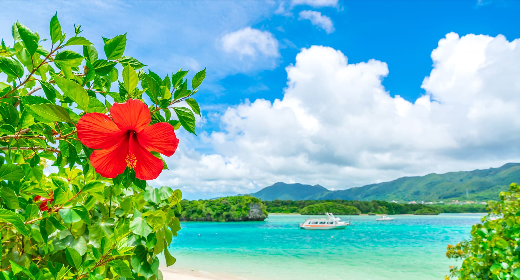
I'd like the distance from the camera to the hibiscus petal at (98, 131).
41.8 cm or so.

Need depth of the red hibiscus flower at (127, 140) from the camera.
Maybe 42.1 cm.

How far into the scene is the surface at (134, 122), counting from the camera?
About 41.8 cm.

